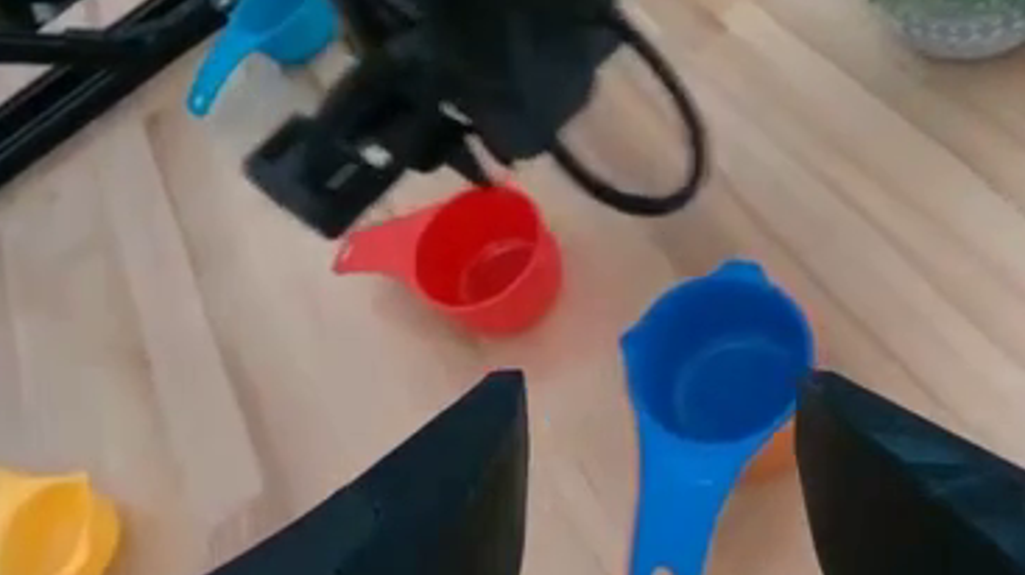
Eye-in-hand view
Question: What size is the red cup at [467, 247] along its longest edge?
Answer: The estimate for the length of the red cup at [467, 247] is 4.0 inches.

Question: what's the real distance the blue measuring cup at [716, 353] to the red cup at [467, 247]
Answer: The segment joining the blue measuring cup at [716, 353] and the red cup at [467, 247] has a length of 6.3 inches.

Question: Find the true width of the red cup at [467, 247].
Answer: The real-world width of the red cup at [467, 247] is close to 2.7 inches.

Question: How far is the blue measuring cup at [716, 353] from where the picture was taken?
Answer: The estimated depth of the blue measuring cup at [716, 353] from the camera is 16.9 inches.

